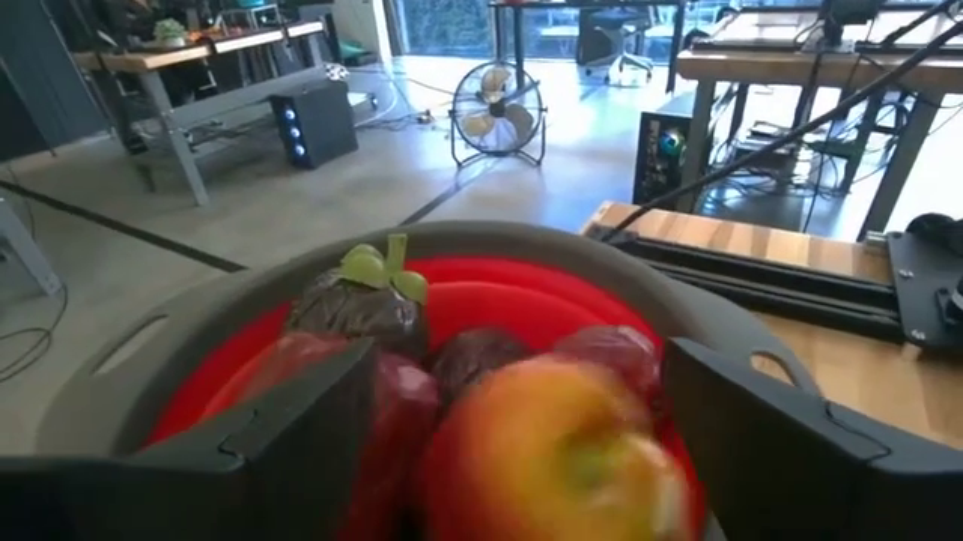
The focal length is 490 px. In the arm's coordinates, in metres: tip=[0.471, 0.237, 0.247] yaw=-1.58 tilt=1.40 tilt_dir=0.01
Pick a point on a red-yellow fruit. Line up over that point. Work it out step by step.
Red-yellow fruit: at (557, 450)
Spot straight below the gripper: (530, 363)
Error right in the picture ≈ 0.003 m
Error up in the picture ≈ -0.021 m
Picture right, in the arm's axes = (cos(yaw), sin(yaw)) = (cos(-1.58), sin(-1.58)) = (-0.009, -1.000)
Picture up, in the arm's axes = (-sin(yaw), cos(yaw)) = (1.000, -0.009)
Move = error right * picture right + error up * picture up = 0.003 * (-0.009, -1.000) + (-0.021) * (1.000, -0.009) = (-0.021, -0.003) m
Goal = tip + move = (0.471, 0.237) + (-0.021, -0.003) = (0.450, 0.234) m
Length of the move = sqrt((-0.021)^2 + (-0.003)^2) = 0.021 m
Already lined up (within 0.02 m)? 0.021 >= 0.02, so no
